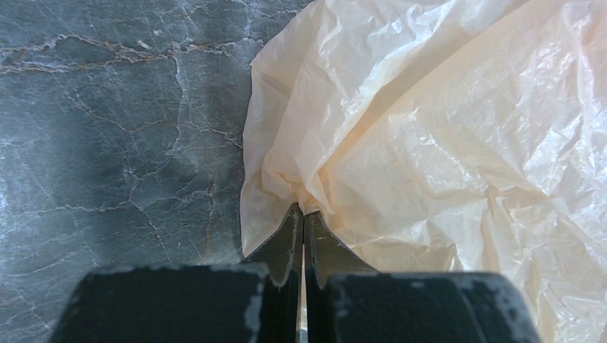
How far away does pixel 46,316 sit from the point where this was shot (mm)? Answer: 109 mm
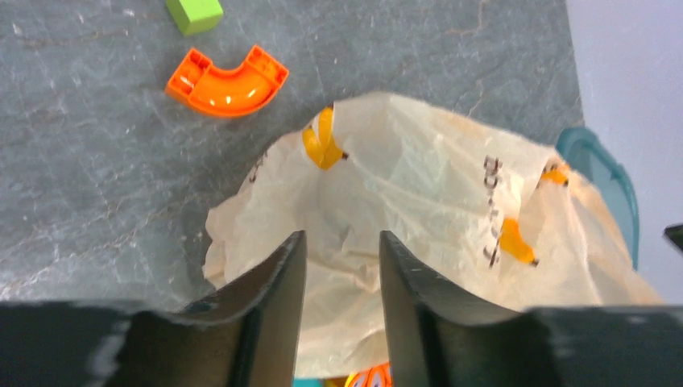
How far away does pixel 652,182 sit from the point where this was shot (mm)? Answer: 592 mm
